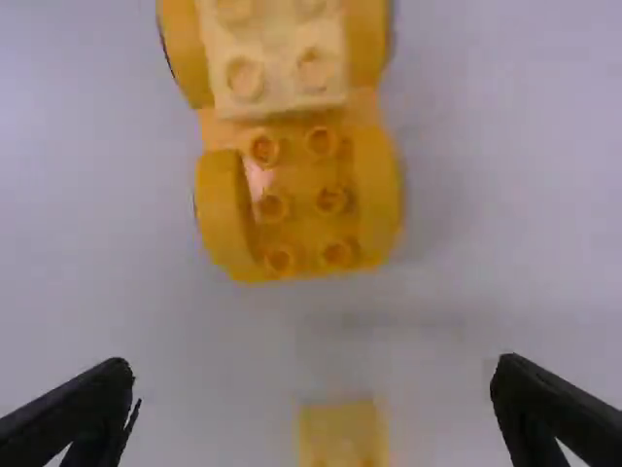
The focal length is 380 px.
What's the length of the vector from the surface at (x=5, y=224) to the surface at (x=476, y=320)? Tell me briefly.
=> Around 16.6 cm, point to point.
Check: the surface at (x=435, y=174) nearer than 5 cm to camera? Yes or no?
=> No.
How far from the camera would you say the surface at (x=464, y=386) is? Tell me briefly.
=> 14.2 cm.
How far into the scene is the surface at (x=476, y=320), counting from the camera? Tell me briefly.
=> The depth is 13.5 cm.
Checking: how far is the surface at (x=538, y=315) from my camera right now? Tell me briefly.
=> About 13.5 cm.
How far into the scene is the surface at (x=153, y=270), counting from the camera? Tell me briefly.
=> About 13.1 cm from the camera.
